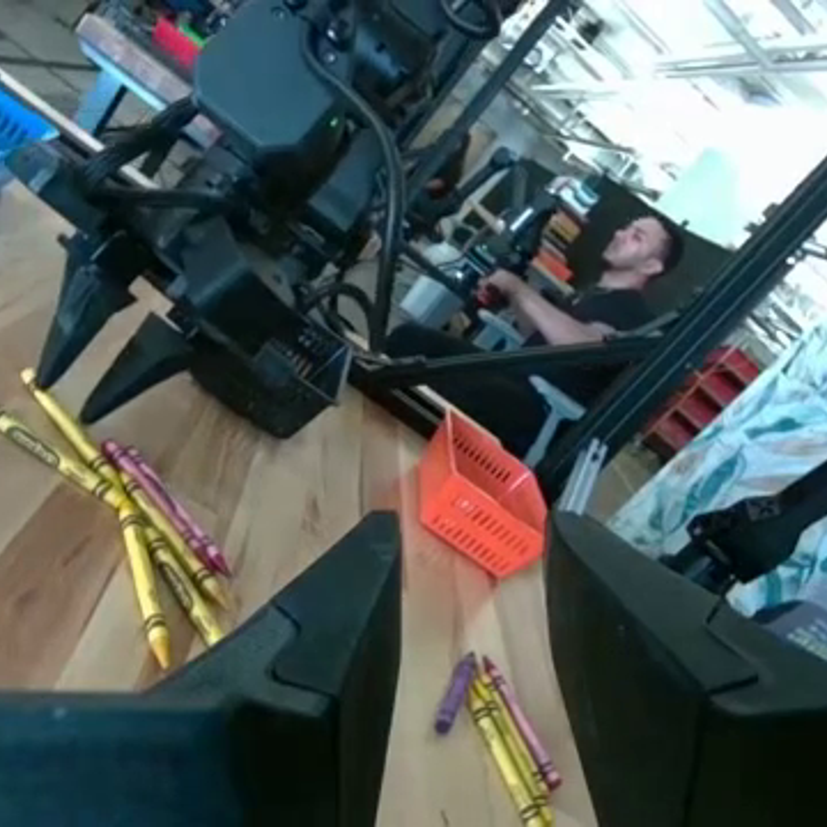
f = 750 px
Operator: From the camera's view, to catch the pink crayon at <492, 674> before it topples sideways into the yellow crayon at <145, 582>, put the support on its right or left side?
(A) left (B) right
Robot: (A) left
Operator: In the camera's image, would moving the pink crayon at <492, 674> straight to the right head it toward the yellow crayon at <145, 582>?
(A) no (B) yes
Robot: (A) no
